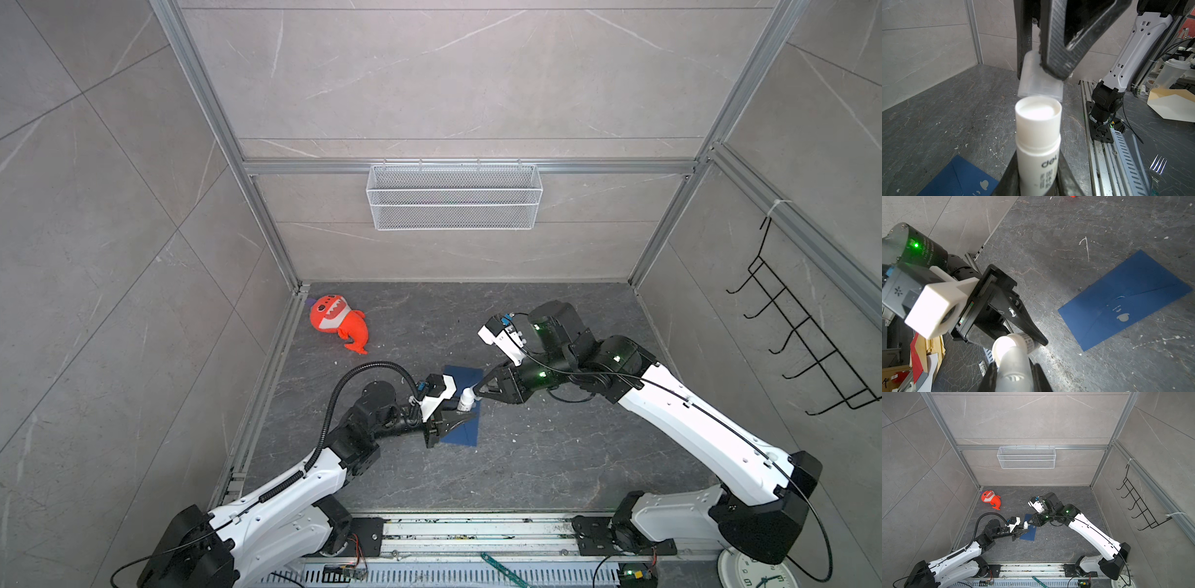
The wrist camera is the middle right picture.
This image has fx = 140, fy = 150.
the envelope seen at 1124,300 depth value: 33 centimetres.
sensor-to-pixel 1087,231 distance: 40 centimetres.
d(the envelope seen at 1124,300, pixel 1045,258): 23 centimetres.
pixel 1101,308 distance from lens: 34 centimetres.
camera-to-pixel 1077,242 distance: 40 centimetres.
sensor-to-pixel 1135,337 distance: 31 centimetres.
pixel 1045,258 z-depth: 44 centimetres.
